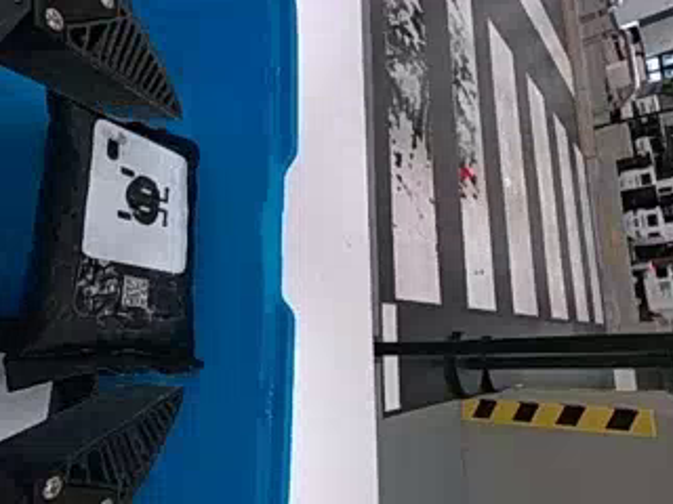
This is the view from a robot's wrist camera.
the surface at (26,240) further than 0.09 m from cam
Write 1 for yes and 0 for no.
1

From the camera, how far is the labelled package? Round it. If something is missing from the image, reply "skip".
around 0.2 m

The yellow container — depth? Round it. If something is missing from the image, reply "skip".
skip

